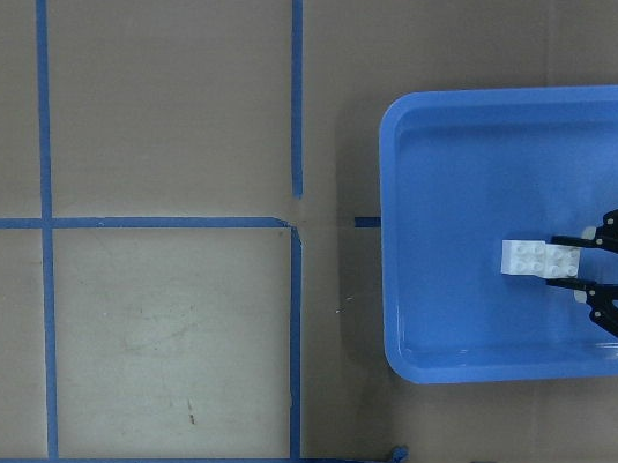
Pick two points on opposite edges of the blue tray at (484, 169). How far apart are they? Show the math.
Physical span ≈ 26.4 cm
Edge pixels: (505, 91), (511, 379)
Apparent span = √((511 - 505)² + (379 - 91)²) = 288 px
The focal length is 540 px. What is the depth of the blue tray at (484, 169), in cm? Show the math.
Depth = focal length × physical span / apparent span = 540 × 26.4 / 288 = 49.5 cm
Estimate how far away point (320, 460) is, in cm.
53.8
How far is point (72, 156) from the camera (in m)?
0.516
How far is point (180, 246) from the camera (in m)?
0.523
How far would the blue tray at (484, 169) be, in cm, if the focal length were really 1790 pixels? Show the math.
Depth = focal length × physical span / apparent span = 1790 × 26.4 / 288 = 164.1 cm
